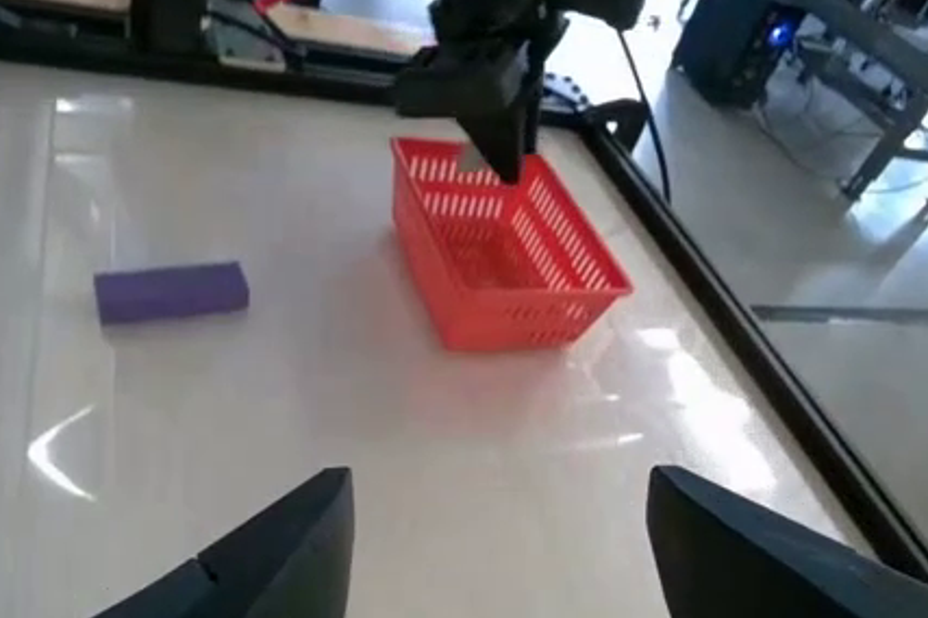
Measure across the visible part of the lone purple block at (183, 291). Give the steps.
True span ≈ 7.5 cm
Endpoints: (95, 300), (249, 285)
Apparent span = √((249 − 95)² + (300 − 285)²) = 155 px
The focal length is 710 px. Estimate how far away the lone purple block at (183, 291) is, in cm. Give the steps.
Depth = focal length × true span ÷ apparent span = 710 × 7.5 ÷ 155 = 34.4 cm
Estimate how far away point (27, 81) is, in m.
0.481
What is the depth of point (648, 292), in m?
0.513
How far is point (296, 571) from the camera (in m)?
0.077
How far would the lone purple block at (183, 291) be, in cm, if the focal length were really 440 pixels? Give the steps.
Depth = focal length × true span ÷ apparent span = 440 × 7.5 ÷ 155 = 21.3 cm
